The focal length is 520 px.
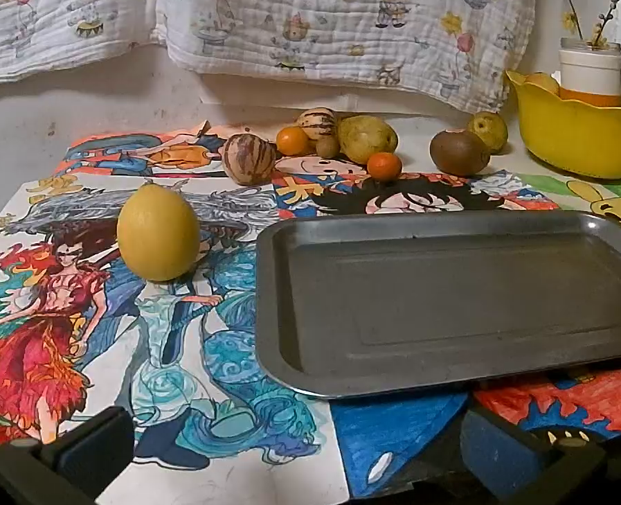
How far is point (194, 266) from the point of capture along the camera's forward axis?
350mm

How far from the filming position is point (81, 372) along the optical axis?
0.819 feet

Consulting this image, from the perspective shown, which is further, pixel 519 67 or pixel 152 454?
pixel 519 67

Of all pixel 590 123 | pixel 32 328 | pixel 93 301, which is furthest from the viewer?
pixel 590 123

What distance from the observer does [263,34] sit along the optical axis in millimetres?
545

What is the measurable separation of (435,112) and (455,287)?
1.284 ft

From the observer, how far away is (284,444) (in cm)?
21.1

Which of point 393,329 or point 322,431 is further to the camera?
point 393,329

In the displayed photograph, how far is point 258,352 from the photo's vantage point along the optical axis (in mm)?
239

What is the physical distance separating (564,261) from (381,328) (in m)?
0.170

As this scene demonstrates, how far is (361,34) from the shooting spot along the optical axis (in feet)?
1.889

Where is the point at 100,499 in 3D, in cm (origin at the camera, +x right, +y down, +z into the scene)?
(-8.4, 9.7, 17.5)

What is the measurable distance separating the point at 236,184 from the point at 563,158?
1.226 ft

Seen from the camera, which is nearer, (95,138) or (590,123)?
(590,123)

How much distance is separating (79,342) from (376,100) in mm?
484

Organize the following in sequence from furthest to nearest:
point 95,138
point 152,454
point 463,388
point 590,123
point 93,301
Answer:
point 95,138 → point 590,123 → point 93,301 → point 463,388 → point 152,454

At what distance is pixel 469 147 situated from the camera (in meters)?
0.508

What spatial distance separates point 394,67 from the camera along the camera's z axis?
597 millimetres

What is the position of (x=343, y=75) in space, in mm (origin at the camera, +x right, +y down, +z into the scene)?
(40, -213, 592)

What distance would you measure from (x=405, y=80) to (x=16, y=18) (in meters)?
0.488

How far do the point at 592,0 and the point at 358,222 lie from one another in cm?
55.2

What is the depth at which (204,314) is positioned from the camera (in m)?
0.296

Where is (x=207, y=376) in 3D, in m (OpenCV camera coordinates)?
(-0.052, 0.062, 0.248)
